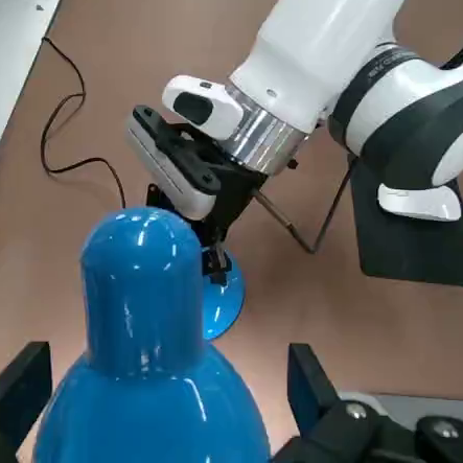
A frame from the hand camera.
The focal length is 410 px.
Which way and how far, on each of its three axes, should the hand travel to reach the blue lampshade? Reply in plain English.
Approximately 0.5 centimeters to the left, 0.4 centimeters down and 2.5 centimeters back.
